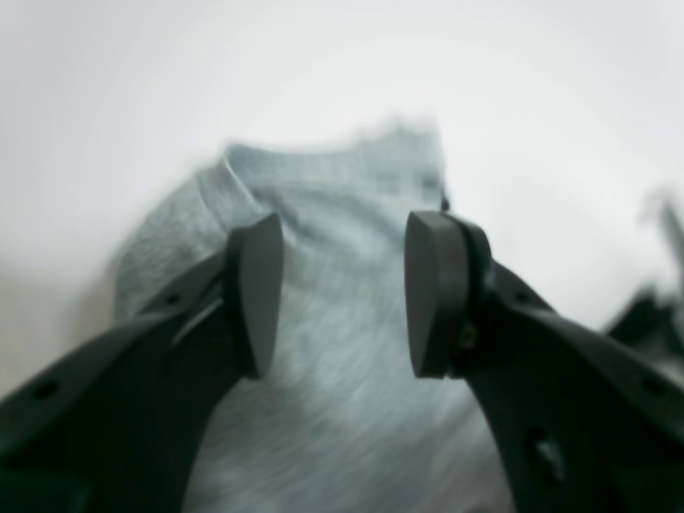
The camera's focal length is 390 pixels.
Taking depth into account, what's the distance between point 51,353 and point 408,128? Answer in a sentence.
The estimated distance from point 408,128 to point 51,353 is 9.9 in.
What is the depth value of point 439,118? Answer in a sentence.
Point 439,118 has a depth from the camera of 10.0 in.
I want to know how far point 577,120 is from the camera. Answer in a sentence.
From where the picture was taken, point 577,120 is about 9.8 in away.
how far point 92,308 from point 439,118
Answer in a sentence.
The Euclidean distance from point 92,308 to point 439,118 measures 9.6 in.
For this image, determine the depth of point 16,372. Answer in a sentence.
Point 16,372 appears at a camera distance of 8.6 in.
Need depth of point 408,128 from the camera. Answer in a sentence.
The z-distance from the camera to point 408,128 is 9.9 in.
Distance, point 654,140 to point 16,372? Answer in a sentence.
The vector from point 654,140 to point 16,372 has a length of 16.2 in.
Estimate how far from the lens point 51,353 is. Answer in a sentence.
Point 51,353 has a depth from the camera of 8.8 in.
